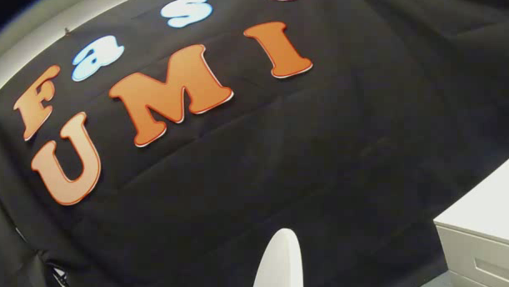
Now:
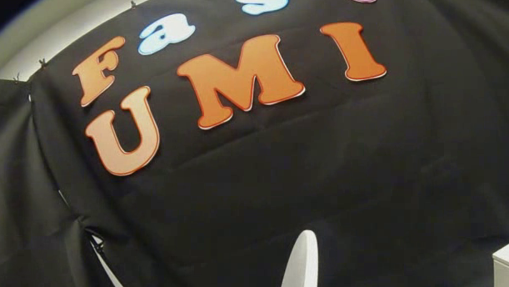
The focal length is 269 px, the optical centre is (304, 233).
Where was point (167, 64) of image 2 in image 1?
[99, 87]
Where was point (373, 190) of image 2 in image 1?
[314, 182]
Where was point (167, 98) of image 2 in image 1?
[102, 121]
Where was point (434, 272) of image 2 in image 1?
[393, 254]
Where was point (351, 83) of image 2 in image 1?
[278, 81]
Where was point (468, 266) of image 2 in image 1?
[427, 242]
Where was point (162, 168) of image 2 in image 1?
[106, 191]
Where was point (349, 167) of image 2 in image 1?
[286, 163]
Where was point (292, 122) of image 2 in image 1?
[225, 127]
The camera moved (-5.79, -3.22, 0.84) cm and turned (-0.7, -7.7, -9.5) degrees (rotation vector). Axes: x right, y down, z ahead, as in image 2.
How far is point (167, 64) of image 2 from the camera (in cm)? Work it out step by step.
In image 1: (99, 87)
Lens distortion: too large to triangulate
Estimated depth ≈ 76.5 cm
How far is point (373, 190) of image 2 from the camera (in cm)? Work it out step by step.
In image 1: (314, 182)
Lens distortion: too large to triangulate
Estimated depth ≈ 109.9 cm
